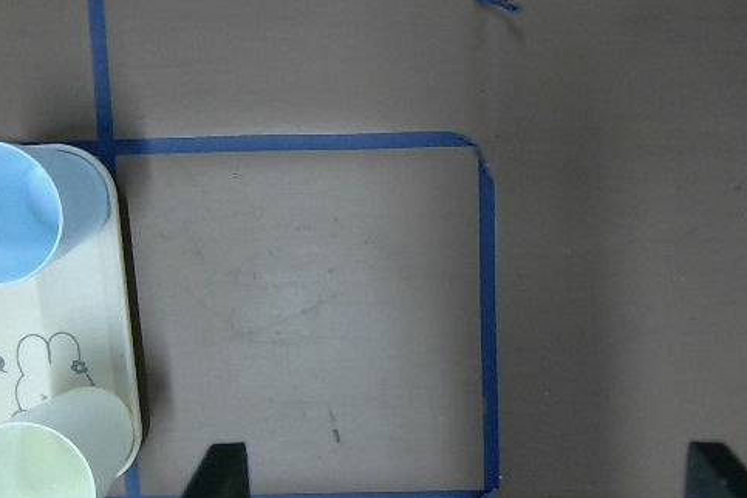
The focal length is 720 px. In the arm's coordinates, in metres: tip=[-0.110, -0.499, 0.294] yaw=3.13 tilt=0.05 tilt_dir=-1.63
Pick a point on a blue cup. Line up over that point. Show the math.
Blue cup: at (3, 208)
Where the gripper would land: (440, 259)
Gap right in the image ≈ -0.266 m
Gap up in the image ≈ 0.042 m
Image right, in the arm's axes = (cos(yaw), sin(yaw)) = (cos(3.13), sin(3.13)) = (-1.000, 0.012)
Image up, in the arm's axes = (-sin(yaw), cos(yaw)) = (-0.012, -1.000)
Move = gap right · image right + gap up · image up = -0.266 · (-1.000, 0.012) + 0.042 · (-0.012, -1.000) = (0.265, -0.045) m
Target = tip + move = (-0.110, -0.499) + (0.265, -0.045) = (0.155, -0.544) m
Length of the move = √(0.265² + (-0.045)²) = 0.269 m
Lined up before moving (within 0.02 m)? 0.269 ≥ 0.02, so no
